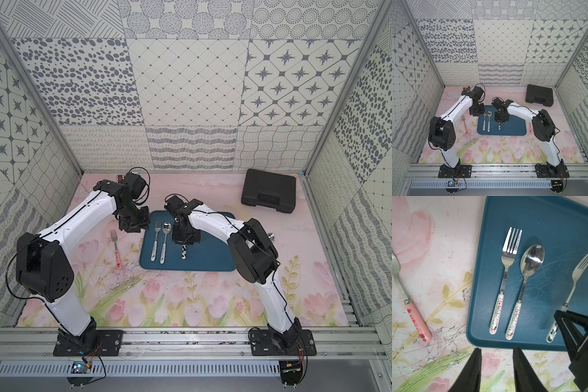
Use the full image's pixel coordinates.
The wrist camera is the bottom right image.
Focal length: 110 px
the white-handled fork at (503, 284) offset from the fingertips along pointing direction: 11 centimetres.
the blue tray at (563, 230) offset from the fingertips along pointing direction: 14 centimetres.
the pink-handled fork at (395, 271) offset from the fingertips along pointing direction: 10 centimetres.
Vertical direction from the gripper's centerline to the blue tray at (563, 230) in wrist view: Up.
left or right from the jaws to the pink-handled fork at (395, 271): Left.
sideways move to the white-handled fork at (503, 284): Right by 1 centimetre.
